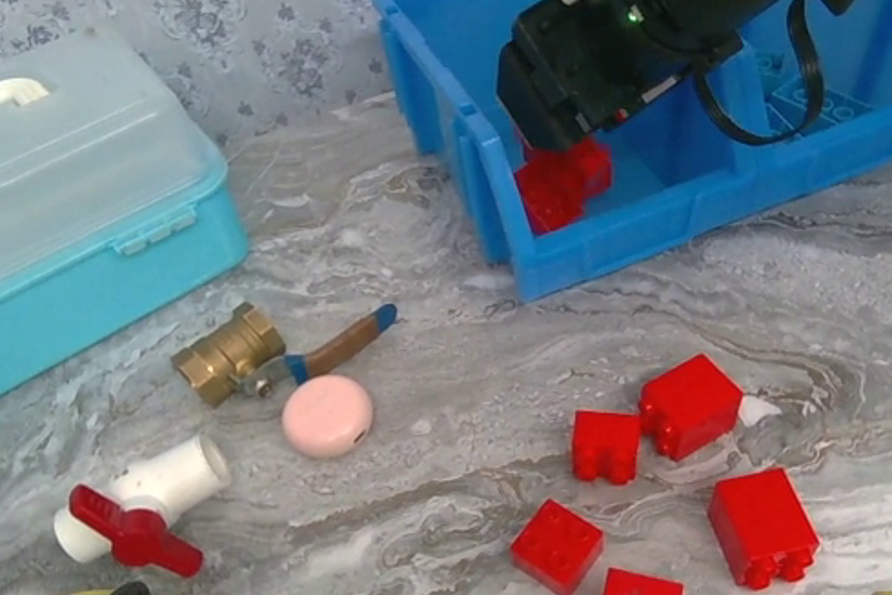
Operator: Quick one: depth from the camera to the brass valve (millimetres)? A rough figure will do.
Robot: 407 millimetres
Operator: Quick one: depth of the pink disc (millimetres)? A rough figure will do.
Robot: 386 millimetres
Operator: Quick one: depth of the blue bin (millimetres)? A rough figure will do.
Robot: 418 millimetres
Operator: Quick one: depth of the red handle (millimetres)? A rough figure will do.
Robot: 325 millimetres
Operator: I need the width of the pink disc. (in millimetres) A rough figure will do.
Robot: 49 millimetres
